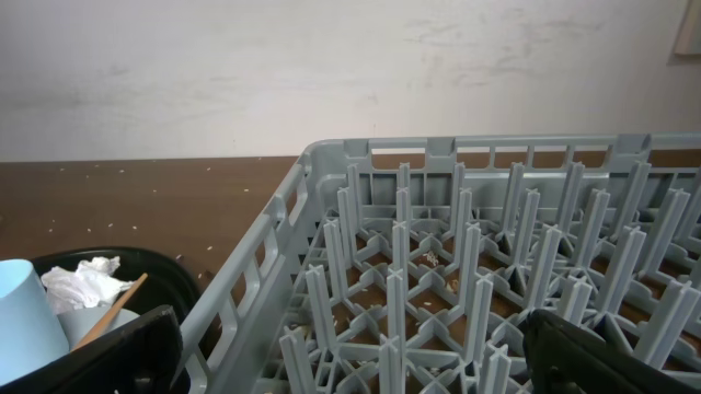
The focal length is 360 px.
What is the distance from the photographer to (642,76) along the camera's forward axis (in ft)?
1.673

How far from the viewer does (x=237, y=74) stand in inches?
23.90

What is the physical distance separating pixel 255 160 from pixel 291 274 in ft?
1.218

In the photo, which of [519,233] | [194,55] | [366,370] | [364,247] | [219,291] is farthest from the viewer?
[194,55]

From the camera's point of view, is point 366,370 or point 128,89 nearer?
point 366,370

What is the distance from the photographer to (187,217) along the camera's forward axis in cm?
49.9

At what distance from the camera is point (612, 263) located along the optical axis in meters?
0.273

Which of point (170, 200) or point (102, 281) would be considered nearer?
point (102, 281)

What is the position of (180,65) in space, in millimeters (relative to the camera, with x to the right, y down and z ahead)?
(-291, -228, 615)

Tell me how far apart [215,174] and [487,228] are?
1.492ft

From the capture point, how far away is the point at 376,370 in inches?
10.00

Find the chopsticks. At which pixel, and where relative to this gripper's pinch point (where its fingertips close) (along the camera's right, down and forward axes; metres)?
(115, 306), offset (-0.206, 0.064, 0.219)

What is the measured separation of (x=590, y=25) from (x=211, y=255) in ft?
1.940

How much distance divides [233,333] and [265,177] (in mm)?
385

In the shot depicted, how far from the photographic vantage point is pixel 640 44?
493 millimetres

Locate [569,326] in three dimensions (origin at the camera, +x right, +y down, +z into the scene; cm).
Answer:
(5.0, 3.0, 8.0)

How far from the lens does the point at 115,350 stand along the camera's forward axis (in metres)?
0.069

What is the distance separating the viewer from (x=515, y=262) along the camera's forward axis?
335 mm

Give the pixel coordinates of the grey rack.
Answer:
(460,263)
